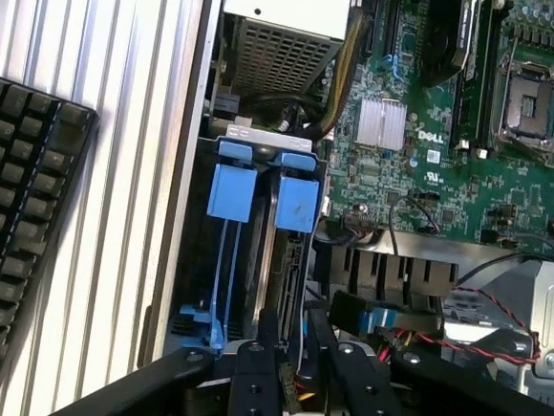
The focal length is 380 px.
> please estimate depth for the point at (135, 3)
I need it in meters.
Its depth is about 0.337 meters.
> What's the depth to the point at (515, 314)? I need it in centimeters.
Depth: 29.7 centimeters.
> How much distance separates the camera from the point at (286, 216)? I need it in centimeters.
That's 19.3 centimeters.
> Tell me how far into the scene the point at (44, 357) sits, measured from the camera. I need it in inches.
12.5 inches or so.
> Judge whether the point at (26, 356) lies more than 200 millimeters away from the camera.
Yes
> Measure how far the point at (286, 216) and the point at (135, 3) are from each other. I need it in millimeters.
Approximately 275 millimeters.
